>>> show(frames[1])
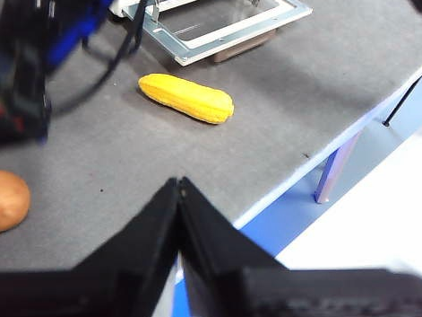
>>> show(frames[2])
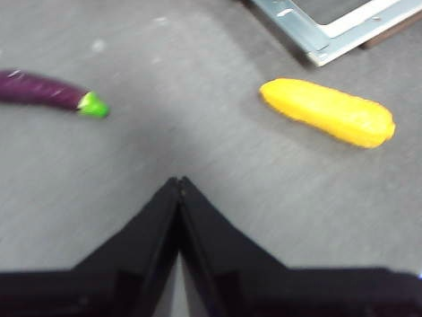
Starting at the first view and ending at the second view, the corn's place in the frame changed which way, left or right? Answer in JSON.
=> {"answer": "right"}
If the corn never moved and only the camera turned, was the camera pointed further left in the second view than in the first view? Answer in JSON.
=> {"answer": "yes"}
